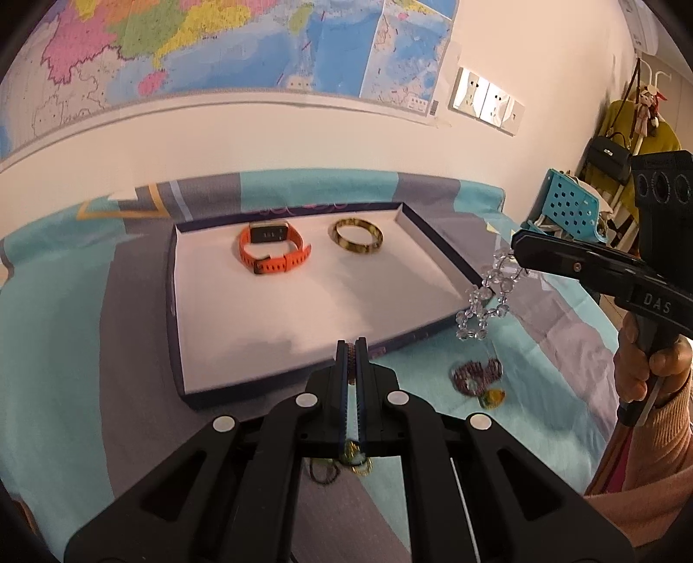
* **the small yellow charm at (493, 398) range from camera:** 18.9 centimetres
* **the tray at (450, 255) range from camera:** 30.5 centimetres
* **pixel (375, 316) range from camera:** 24.0 centimetres
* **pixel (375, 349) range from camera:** 19.1 centimetres
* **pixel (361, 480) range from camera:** 13.5 centimetres
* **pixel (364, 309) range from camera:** 24.3 centimetres
